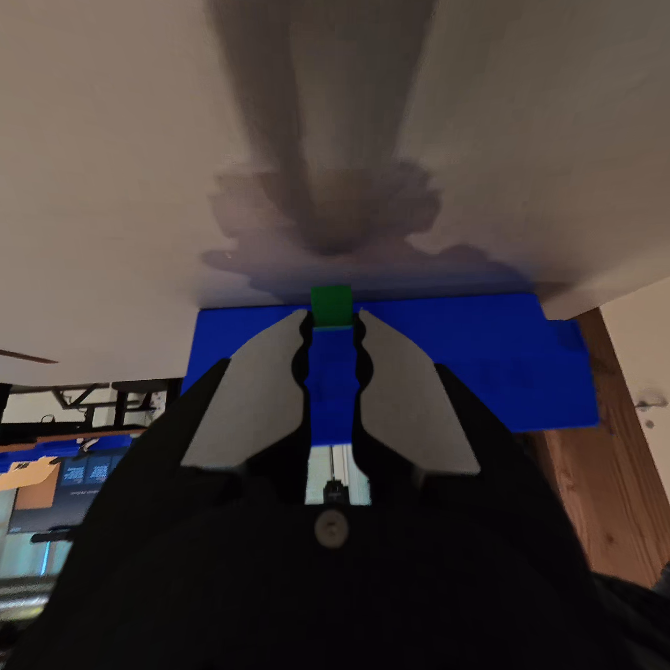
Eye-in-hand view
What is the Euclidean distance between the point at (545, 251) and the point at (276, 266)? (in centimetres)

About 16.0 cm

Please tell me the depth of the point at (624, 242) as seen from the camera. (in centimetres)

About 16.4 cm

What margin of depth does the point at (545, 251) have over the point at (371, 461)? (in centimetres)

About 9.6 cm

i need the depth for the point at (276, 266)
(in centimetres)

About 16.3 cm

